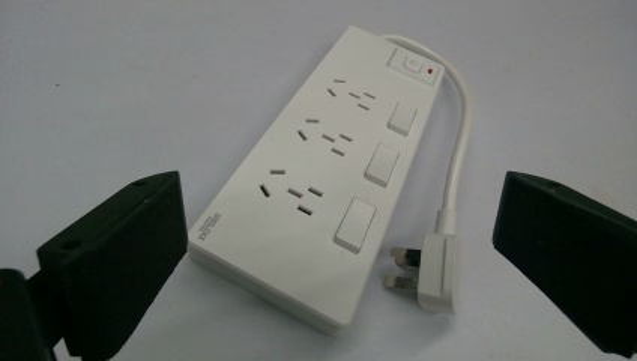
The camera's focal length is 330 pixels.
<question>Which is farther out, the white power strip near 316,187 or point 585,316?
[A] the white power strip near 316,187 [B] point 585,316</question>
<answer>A</answer>
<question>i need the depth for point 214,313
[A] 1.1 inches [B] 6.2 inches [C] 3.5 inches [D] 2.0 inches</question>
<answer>B</answer>
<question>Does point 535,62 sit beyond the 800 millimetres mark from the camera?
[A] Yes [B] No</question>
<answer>B</answer>
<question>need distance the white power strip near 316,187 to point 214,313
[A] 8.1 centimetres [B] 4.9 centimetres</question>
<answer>A</answer>
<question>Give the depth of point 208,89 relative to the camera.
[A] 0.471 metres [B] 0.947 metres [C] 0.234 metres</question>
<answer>C</answer>
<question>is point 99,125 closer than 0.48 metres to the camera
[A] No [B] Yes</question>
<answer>B</answer>
